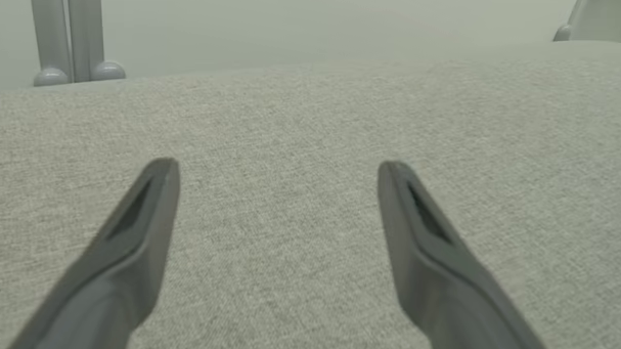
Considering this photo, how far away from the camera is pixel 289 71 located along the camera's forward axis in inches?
13.17

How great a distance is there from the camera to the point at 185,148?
224mm

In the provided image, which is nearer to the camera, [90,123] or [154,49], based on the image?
[90,123]

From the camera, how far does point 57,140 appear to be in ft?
0.707

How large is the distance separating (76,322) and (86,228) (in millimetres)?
114

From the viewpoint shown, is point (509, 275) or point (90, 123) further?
point (90, 123)

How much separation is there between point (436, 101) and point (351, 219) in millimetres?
146

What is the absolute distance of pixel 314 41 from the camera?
743 millimetres

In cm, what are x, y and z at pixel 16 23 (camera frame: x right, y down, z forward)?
(-32.0, -16.6, 50.9)

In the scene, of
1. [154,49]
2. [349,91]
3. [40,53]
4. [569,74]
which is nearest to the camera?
[349,91]

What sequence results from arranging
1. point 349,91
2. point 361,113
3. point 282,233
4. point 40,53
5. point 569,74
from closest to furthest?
point 282,233, point 361,113, point 349,91, point 569,74, point 40,53

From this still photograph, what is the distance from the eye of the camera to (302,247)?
7.15 inches

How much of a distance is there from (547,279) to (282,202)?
0.100 meters

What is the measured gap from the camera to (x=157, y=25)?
59.7cm

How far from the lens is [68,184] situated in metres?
0.189

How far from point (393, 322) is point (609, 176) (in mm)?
167

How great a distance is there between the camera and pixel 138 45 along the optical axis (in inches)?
23.67

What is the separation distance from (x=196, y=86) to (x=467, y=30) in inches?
29.30

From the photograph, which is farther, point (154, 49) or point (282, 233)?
point (154, 49)

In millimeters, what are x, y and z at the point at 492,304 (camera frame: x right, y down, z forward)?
(25, 18, 74)

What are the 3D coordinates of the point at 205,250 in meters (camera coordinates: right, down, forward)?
(-0.036, 0.026, 0.172)

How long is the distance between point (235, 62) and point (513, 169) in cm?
50.5

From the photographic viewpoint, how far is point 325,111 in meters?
0.279
